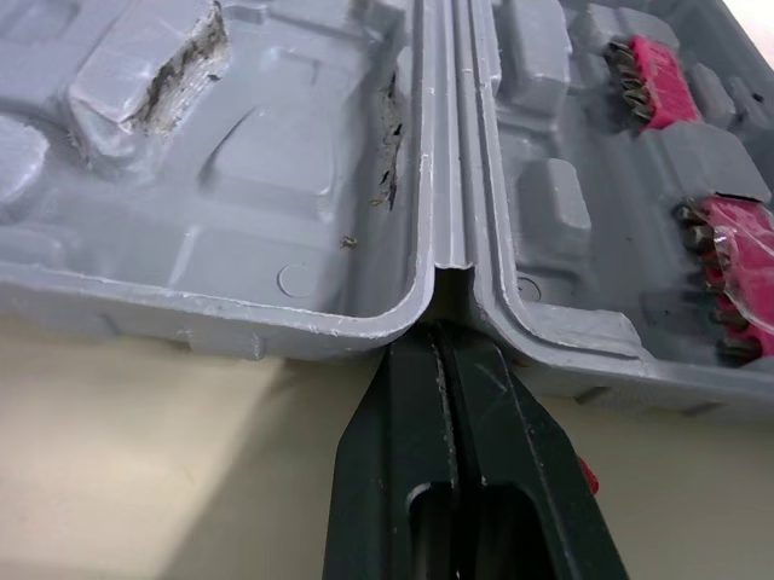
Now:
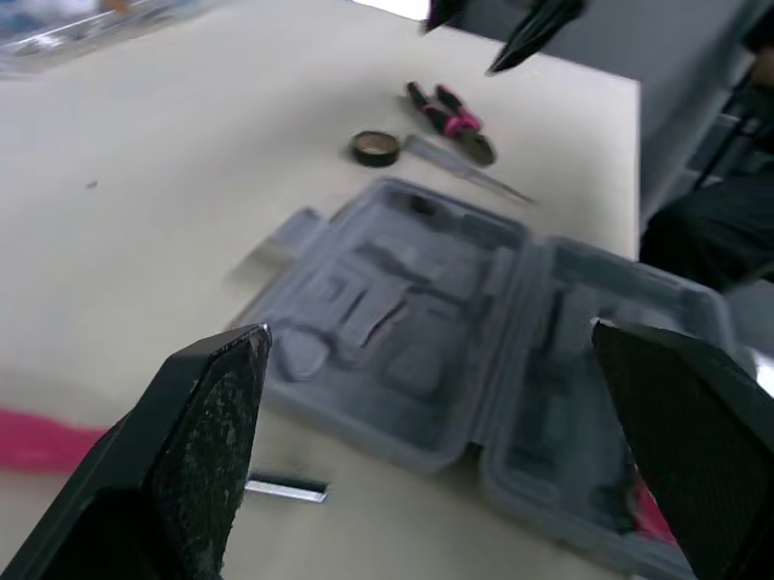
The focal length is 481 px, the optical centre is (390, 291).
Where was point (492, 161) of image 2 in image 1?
out of view
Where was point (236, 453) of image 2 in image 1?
on the gripper
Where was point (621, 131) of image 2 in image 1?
out of view
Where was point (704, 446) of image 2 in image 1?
on the gripper
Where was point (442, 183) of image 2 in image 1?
out of view
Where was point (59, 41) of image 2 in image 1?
out of view
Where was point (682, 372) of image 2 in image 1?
on the gripper
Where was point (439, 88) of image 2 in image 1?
out of view
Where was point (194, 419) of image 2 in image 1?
on the gripper
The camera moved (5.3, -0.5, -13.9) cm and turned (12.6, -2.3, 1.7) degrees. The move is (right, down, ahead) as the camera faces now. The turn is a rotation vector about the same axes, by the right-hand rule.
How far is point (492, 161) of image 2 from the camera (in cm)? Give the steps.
Same point in image 1: out of view, so can't triangulate
Depth: about 42.3 cm
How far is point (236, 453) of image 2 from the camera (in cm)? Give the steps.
Same point in image 1: it moves with the camera, so can't triangulate
Depth: about 8.1 cm
